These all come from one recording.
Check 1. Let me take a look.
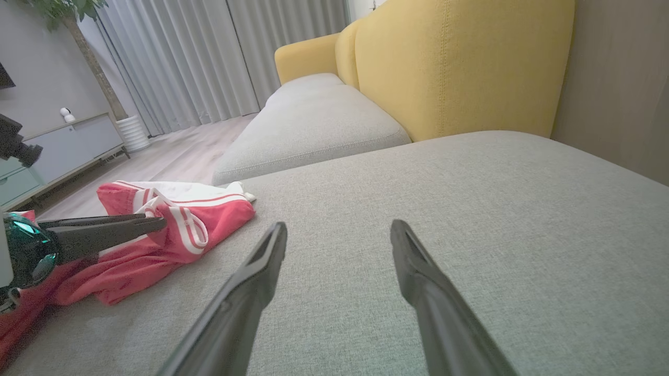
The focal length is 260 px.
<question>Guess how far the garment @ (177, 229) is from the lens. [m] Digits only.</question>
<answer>0.26</answer>
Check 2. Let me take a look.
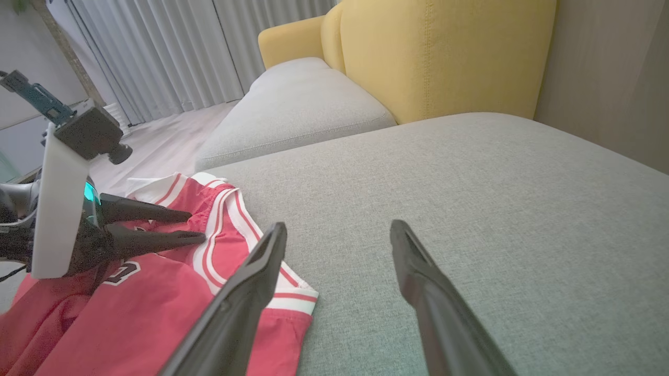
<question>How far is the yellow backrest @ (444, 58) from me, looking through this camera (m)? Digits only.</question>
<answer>0.53</answer>
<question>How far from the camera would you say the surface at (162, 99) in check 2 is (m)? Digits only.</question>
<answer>3.30</answer>
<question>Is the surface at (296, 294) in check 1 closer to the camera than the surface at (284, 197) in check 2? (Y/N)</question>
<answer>Y.</answer>
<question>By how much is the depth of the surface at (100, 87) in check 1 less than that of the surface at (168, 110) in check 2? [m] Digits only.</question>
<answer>0.61</answer>
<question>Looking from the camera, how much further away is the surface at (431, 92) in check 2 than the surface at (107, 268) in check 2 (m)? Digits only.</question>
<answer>0.37</answer>
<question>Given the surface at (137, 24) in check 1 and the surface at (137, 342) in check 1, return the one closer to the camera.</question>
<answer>surface at (137, 342) in check 1</answer>
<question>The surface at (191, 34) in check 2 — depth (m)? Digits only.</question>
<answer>3.01</answer>
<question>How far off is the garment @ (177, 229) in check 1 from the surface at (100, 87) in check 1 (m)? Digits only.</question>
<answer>3.79</answer>
